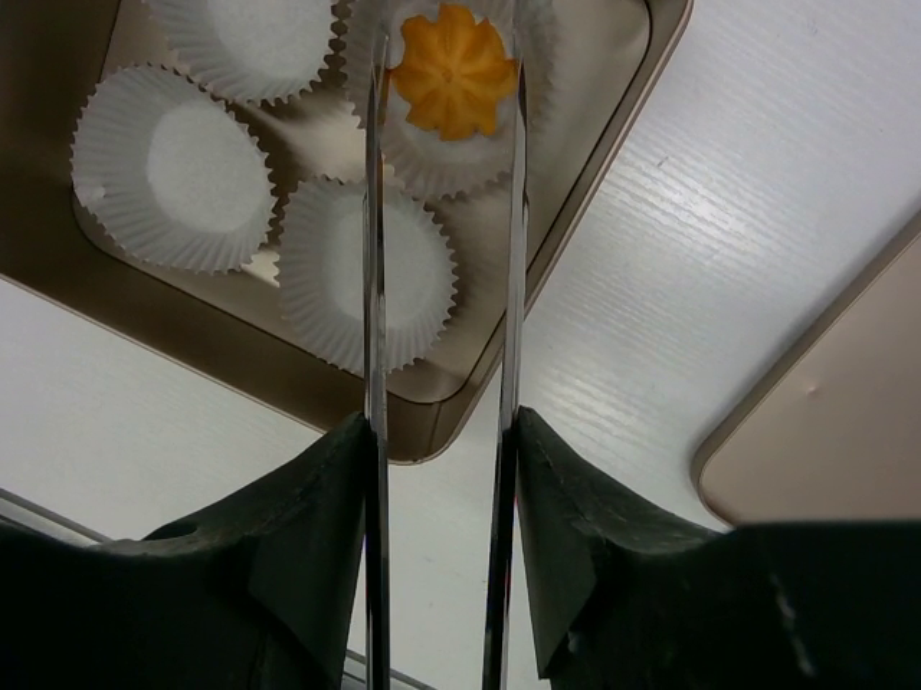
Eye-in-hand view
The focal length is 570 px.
if the gripper shifts left, is it moving away from the white paper cup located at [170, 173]?
Answer:
No.
Is the tray located at [222, 327] currently positioned right of the claw?
Answer:
No.
Does pushing the gripper 30 cm ahead make its fingertips overshoot the white paper cup?
Answer:
Yes.
The white paper cup remains still. In the picture, must the tray located at [222, 327] travel down or up to get to it?
Answer:
Up.
